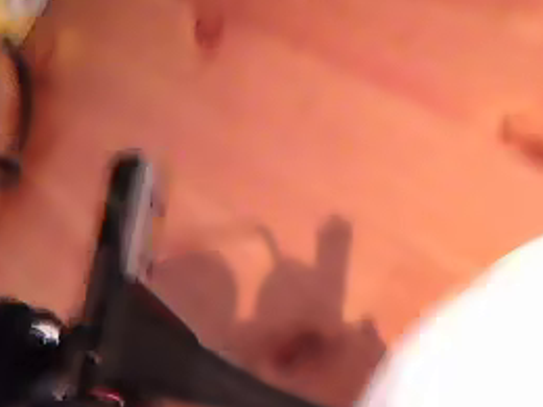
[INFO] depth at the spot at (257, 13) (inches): 21
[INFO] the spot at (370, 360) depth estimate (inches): 15
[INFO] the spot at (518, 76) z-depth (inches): 15
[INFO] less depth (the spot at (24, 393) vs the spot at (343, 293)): spot at (24, 393)
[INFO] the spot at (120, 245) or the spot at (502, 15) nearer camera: spot at (120, 245)
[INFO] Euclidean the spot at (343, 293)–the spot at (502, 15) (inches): 6
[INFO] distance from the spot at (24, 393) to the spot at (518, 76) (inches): 9
